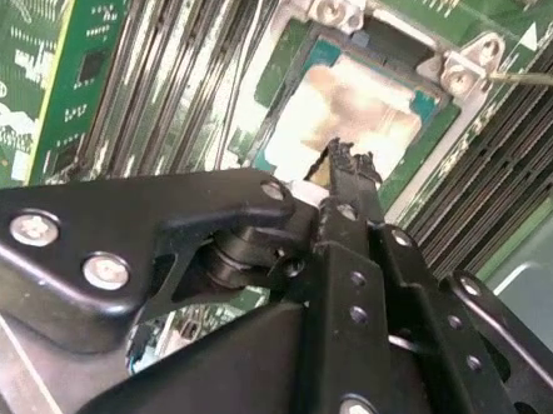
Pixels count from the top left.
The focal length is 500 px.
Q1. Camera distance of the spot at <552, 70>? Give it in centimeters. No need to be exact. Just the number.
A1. 15

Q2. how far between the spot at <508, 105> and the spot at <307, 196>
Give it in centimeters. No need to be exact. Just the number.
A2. 8

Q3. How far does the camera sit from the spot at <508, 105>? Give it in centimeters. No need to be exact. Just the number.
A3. 16

